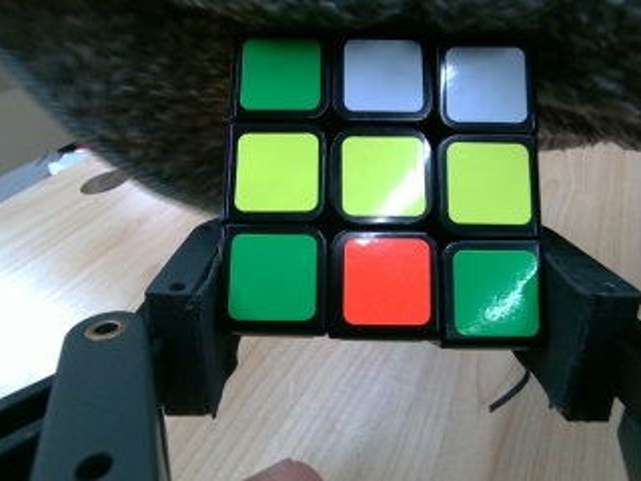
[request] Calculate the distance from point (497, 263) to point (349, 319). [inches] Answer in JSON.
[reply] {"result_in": 1.2}
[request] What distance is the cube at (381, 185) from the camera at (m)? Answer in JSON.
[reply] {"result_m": 0.085}
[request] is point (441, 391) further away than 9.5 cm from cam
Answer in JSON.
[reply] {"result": true}
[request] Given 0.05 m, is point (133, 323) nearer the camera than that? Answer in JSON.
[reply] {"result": false}
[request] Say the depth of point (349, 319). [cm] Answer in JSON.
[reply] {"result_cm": 8.1}
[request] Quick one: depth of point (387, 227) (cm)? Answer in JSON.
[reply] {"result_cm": 8.4}
